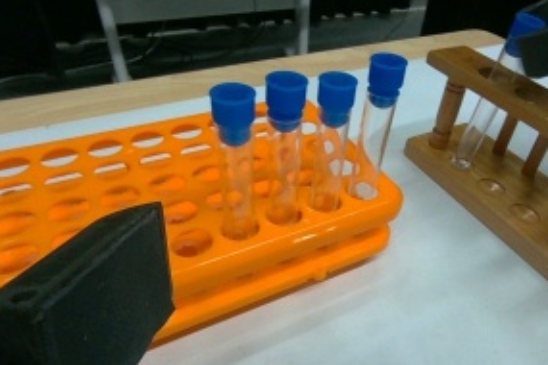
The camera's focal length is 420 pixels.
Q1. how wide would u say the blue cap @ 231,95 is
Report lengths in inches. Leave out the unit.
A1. 0.6

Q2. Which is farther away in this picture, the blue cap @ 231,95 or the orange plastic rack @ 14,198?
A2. orange plastic rack

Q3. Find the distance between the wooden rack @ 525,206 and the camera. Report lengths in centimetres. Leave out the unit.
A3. 27.8

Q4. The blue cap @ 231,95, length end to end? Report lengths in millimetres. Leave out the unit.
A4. 22

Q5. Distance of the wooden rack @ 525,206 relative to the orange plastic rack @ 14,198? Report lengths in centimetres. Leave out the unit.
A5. 29.2

